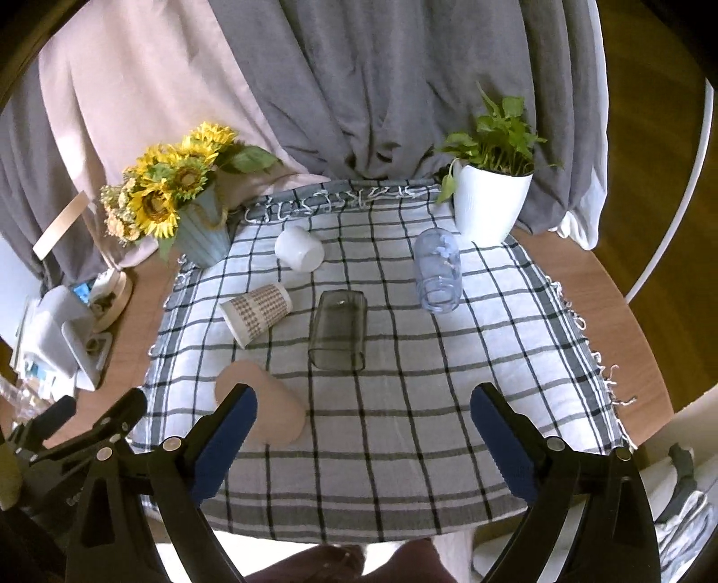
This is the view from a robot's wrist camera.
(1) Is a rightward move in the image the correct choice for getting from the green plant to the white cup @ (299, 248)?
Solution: No.
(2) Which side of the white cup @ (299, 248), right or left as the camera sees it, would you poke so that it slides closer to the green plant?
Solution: Left.
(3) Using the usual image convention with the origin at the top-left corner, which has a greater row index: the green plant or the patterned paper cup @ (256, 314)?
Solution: The patterned paper cup.
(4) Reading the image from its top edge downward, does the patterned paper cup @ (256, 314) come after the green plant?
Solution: Yes.
